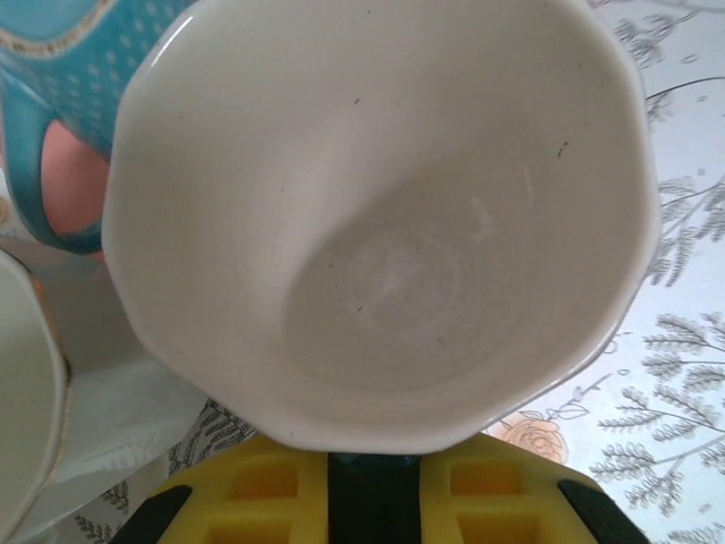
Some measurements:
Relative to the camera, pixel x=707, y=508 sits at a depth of 17.6 cm.
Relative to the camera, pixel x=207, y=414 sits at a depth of 19.9 cm.
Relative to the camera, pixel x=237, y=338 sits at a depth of 9.1 cm.
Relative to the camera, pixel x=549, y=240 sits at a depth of 9.0 cm.
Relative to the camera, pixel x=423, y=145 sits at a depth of 11.4 cm.
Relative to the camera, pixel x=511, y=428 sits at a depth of 18.7 cm.
